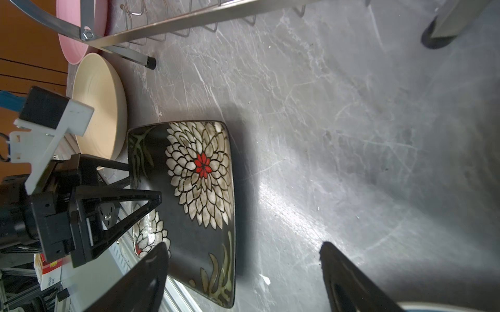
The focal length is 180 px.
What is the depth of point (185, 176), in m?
0.231
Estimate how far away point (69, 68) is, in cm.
44.7
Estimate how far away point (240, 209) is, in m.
0.201
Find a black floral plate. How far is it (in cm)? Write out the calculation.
Position in the image: (179, 154)
Edge pixels: (177, 122), (188, 286)
Size in the image = sqrt((188 - 177)**2 + (286 - 122)**2) = 164 px
True size ~ 20.2 cm
Depth = focal length * true size / size in the image = 180 * 20.2 / 164 = 22.2 cm
